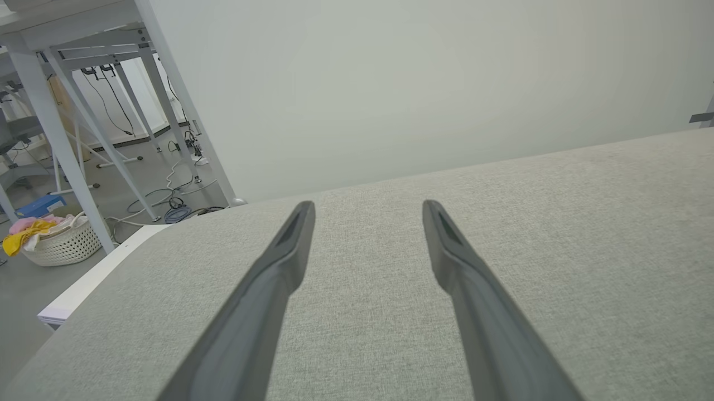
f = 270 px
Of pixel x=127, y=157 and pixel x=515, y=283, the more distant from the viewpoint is pixel x=127, y=157.
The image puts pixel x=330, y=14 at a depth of 49.8 cm.
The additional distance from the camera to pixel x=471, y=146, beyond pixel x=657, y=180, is 33.9 cm.
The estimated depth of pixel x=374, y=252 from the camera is 27.7 cm.
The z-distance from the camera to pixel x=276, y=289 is 7.1 cm.
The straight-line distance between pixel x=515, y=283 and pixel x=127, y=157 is 295.6 cm.
